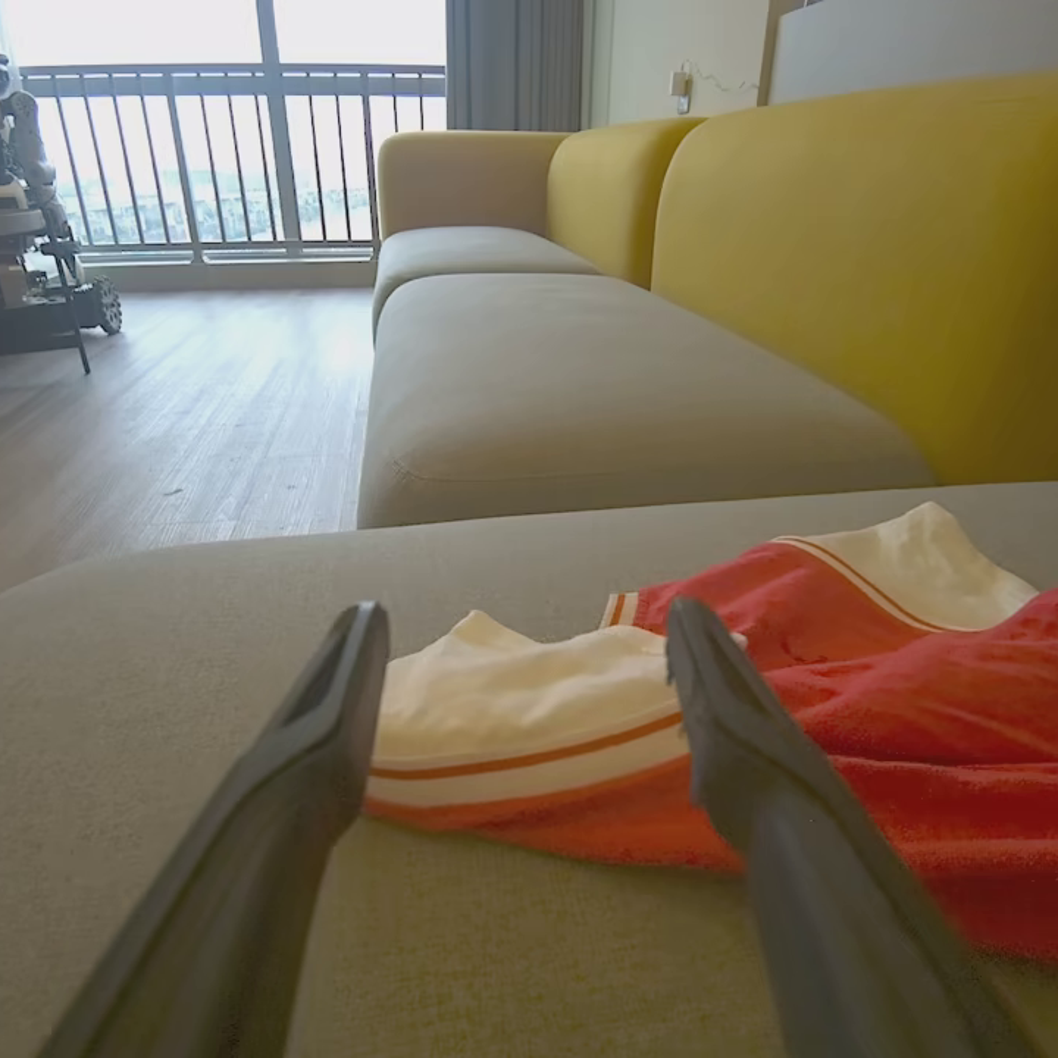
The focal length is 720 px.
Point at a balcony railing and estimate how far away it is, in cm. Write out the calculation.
Position in the image: (210, 156)
Endpoints: (233, 65), (235, 256)
Apparent size = sqrt((235 - 233)**2 + (256 - 65)**2) = 191 px
Physical size ~ 90.2 cm
Distance = focal length * physical size / apparent size = 720 * 90.2 / 191 = 340.0 cm
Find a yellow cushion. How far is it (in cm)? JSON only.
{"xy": [1027, 247], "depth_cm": 64.5}
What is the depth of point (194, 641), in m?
0.35
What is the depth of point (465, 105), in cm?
357.5
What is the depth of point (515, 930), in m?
0.21
